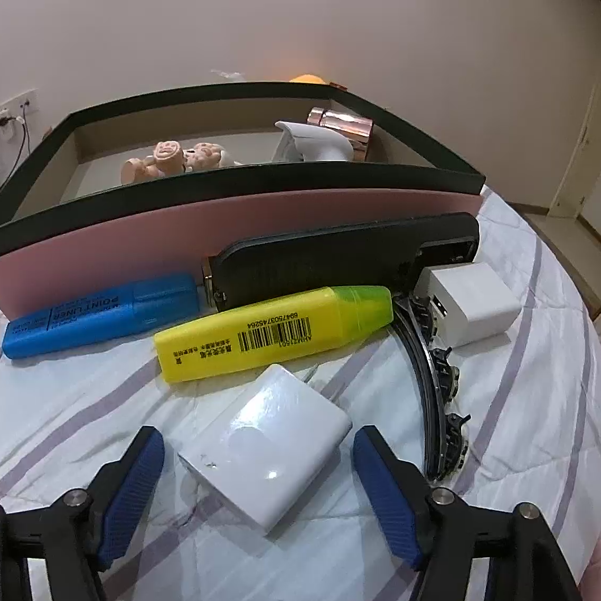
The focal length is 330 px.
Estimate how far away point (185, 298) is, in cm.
14.2
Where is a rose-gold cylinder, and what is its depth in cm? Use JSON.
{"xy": [353, 127], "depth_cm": 20.6}
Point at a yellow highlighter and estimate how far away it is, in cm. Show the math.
Location: (320, 320)
Edges: (268, 300), (282, 361)
Size in the image = sqrt((282 - 268)**2 + (361 - 300)**2) = 63 px
Physical size ~ 2.5 cm
Distance from the camera = focal length * physical size / size in the image = 330 * 2.5 / 63 = 13.1 cm
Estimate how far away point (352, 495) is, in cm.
10.2
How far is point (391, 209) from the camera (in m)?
0.15
